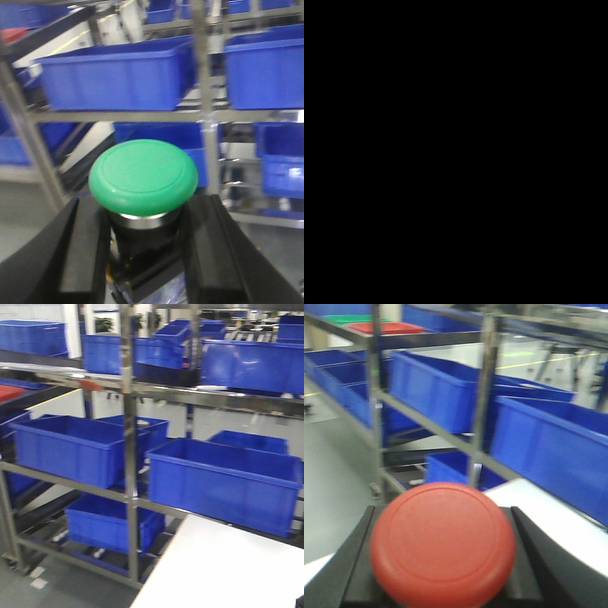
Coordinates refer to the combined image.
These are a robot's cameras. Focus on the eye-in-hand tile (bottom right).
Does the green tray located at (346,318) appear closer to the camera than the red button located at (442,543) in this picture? No
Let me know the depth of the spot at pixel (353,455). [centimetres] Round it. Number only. 216
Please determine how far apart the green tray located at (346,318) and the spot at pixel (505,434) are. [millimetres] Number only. 1394
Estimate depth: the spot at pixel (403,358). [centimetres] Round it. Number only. 111
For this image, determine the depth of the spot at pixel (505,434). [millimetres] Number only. 825
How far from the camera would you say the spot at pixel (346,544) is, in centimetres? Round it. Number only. 10
